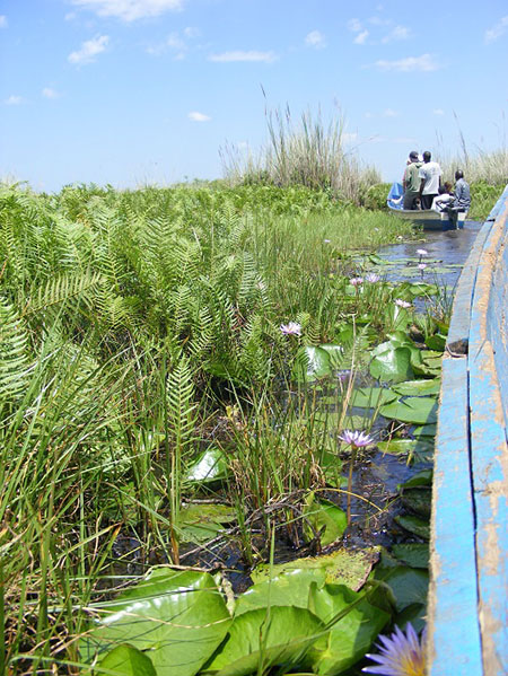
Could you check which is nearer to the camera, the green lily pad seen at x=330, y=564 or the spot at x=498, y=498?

spot at x=498, y=498

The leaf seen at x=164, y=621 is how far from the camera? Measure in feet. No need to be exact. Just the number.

5

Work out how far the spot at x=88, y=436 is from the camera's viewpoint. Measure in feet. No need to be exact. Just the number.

6

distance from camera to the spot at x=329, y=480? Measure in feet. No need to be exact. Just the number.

6

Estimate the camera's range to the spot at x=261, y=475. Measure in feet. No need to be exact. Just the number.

6

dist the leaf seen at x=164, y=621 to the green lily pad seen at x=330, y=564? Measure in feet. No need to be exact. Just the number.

1

